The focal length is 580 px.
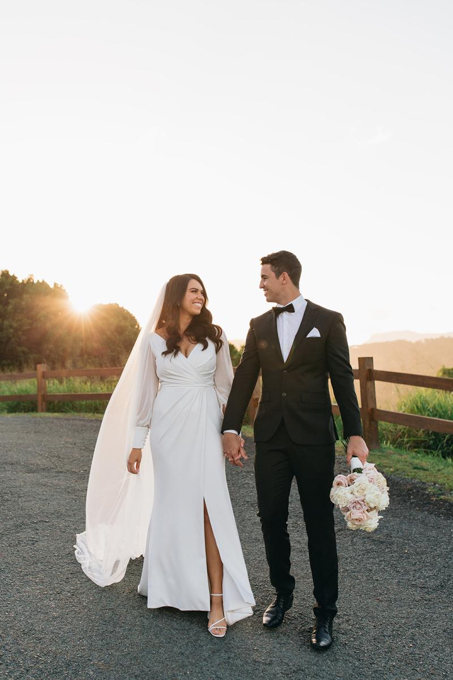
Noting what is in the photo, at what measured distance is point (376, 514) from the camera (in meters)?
2.99

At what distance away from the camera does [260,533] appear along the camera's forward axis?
5129 mm

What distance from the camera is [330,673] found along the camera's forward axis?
2.80 m

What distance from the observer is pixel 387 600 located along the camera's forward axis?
3.71 meters

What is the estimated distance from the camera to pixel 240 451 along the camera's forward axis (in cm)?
351

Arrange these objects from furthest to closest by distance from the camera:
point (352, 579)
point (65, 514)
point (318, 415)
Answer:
1. point (65, 514)
2. point (352, 579)
3. point (318, 415)

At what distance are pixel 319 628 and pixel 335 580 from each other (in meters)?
0.27

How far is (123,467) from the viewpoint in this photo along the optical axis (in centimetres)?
429

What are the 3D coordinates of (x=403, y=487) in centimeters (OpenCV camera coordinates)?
(200, 167, 660)

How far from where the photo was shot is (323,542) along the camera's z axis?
3262 mm

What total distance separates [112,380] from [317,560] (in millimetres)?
13834

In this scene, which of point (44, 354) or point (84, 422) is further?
point (44, 354)

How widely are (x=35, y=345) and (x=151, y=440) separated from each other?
2851 cm

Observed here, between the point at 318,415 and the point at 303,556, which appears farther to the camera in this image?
the point at 303,556

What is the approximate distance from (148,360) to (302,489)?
133 centimetres

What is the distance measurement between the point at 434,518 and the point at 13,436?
297 inches

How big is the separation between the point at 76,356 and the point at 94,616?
26548 millimetres

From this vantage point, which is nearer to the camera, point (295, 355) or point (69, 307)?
point (295, 355)

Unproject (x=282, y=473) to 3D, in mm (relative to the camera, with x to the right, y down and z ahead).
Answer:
(320, 765, 3348)

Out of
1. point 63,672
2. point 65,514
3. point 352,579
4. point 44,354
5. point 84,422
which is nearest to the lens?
point 63,672

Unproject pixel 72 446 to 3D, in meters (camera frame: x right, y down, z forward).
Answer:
(-2.46, 1.71, 9.33)

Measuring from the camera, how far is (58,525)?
5258 millimetres

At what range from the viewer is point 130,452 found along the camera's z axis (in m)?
3.95
